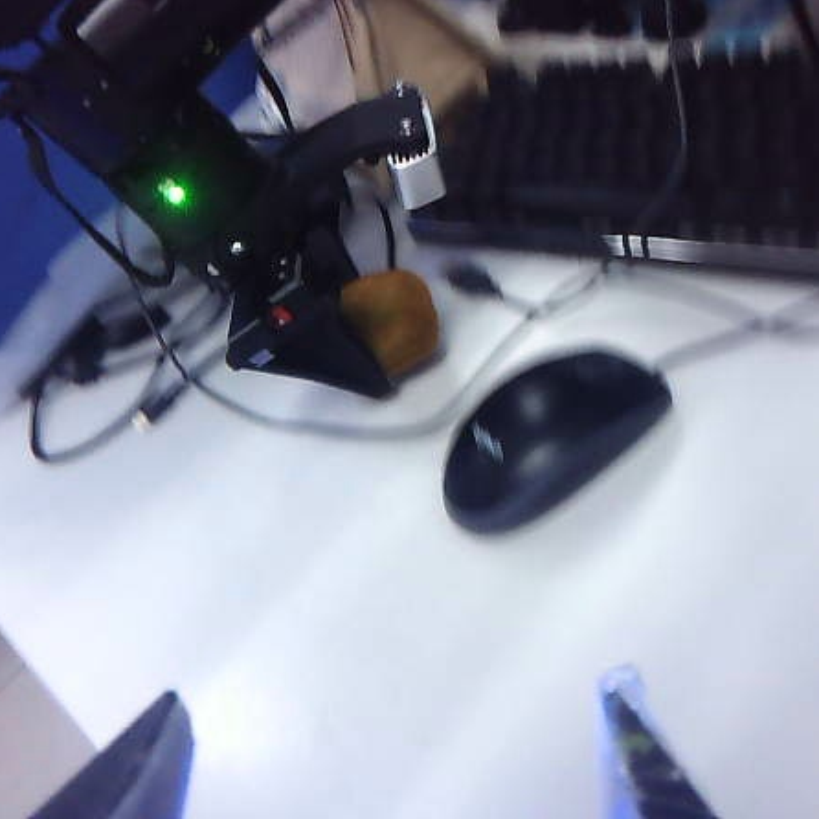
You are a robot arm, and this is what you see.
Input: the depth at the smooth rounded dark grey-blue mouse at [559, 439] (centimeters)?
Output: The camera is 33.9 centimeters from the smooth rounded dark grey-blue mouse at [559, 439].
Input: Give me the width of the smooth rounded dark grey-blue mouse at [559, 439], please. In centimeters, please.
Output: It's about 5.6 centimeters across.
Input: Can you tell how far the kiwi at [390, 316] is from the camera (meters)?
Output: That's 0.411 meters.
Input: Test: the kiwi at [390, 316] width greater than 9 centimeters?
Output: No
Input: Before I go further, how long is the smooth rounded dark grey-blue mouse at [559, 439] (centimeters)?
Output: I'd say 10.5 centimeters.
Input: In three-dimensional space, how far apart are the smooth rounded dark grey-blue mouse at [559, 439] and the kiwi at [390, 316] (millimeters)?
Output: Approximately 119 millimeters.
